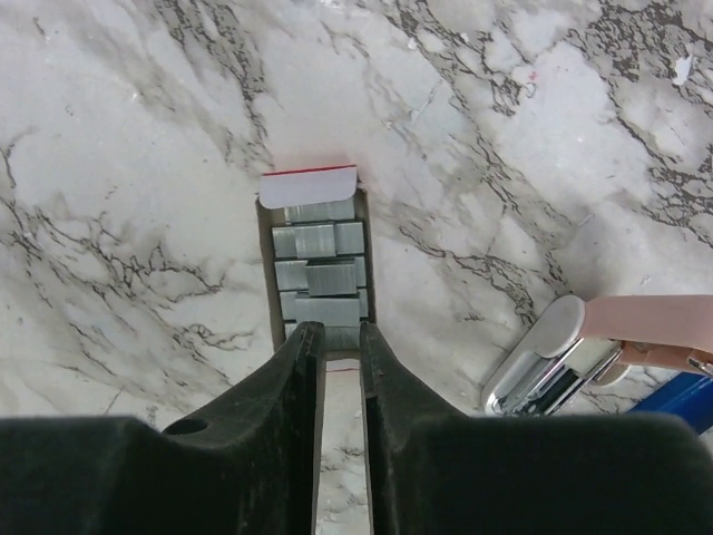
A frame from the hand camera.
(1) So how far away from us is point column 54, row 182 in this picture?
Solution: 0.188 m or so.
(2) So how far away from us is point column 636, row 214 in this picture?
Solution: 0.178 m or so.
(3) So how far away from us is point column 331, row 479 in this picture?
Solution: 0.230 m or so.
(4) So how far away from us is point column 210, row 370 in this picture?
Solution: 0.213 m or so.
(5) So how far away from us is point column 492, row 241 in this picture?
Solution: 0.185 m or so.
